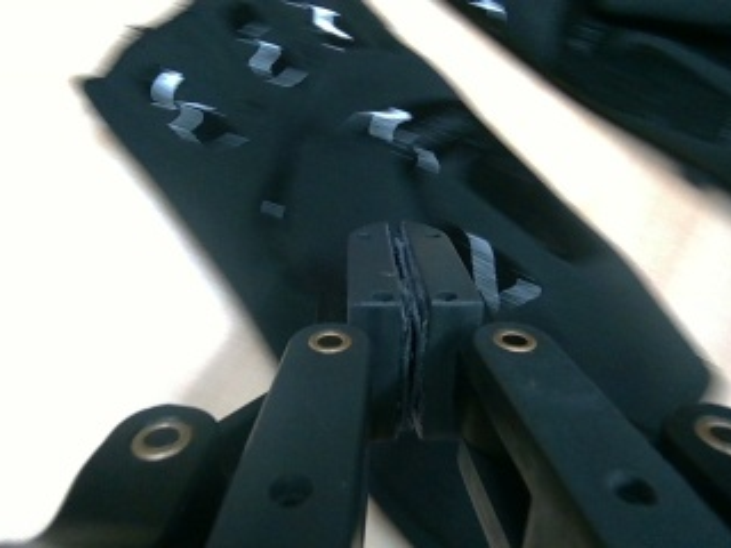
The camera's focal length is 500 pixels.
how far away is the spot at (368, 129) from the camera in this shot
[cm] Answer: 16.1 centimetres.
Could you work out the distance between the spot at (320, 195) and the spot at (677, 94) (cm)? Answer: 15.3 centimetres.
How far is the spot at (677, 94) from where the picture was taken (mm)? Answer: 196 millimetres.
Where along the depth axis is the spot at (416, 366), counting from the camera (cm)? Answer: 8.8 centimetres.
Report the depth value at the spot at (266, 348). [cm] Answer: 12.5 centimetres.
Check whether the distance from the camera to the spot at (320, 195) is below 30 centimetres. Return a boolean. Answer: True
